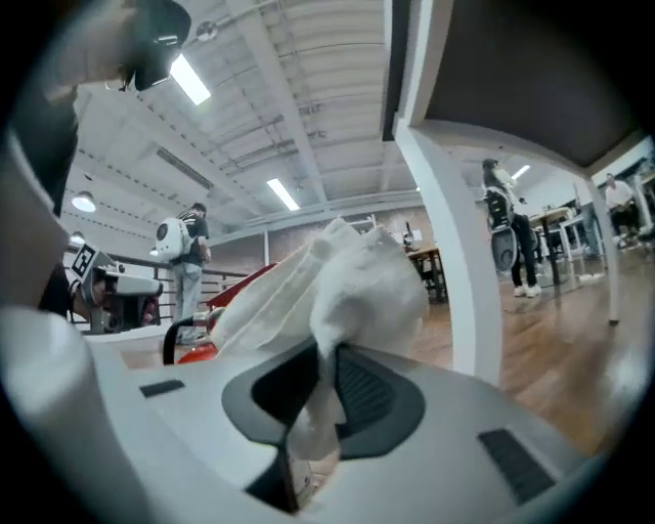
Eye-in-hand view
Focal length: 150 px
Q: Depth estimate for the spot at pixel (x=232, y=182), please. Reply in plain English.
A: The spot at pixel (x=232, y=182) sits 277.7 centimeters from the camera.
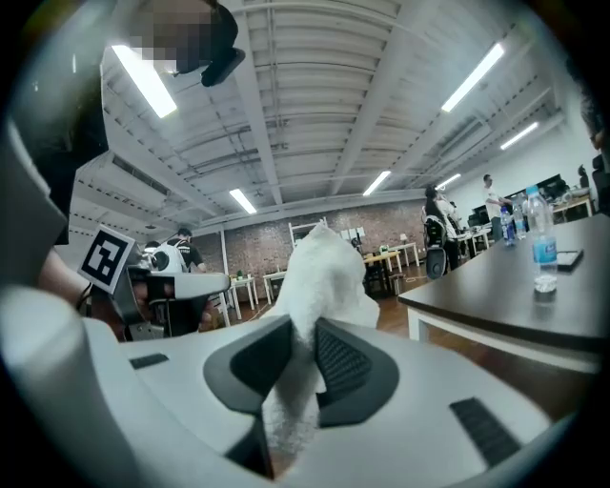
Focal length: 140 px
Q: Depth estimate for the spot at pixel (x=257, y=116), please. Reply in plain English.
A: The spot at pixel (x=257, y=116) sits 128.0 centimeters from the camera.
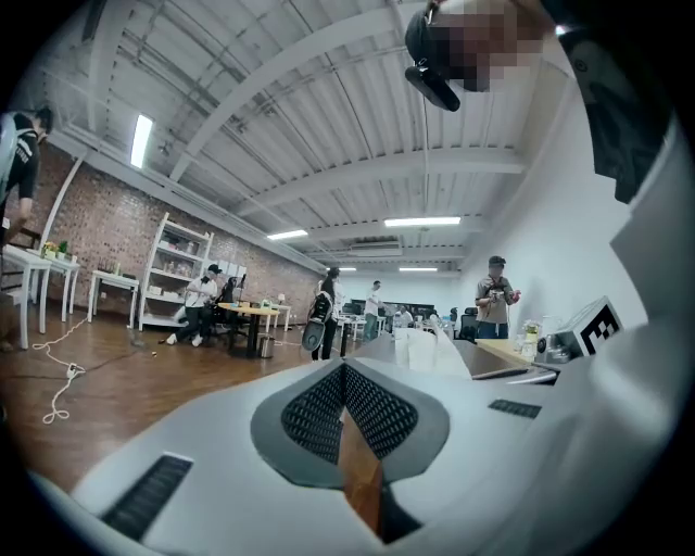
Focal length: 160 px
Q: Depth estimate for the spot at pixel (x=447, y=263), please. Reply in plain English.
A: The spot at pixel (x=447, y=263) sits 464.5 centimeters from the camera.
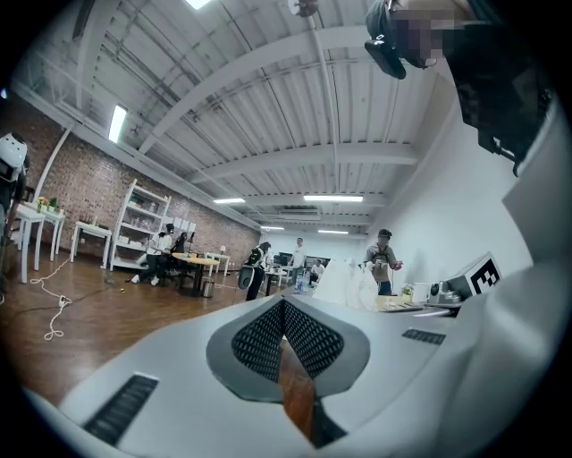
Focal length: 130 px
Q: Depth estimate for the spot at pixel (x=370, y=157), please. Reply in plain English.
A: The spot at pixel (x=370, y=157) sits 165.3 centimeters from the camera.
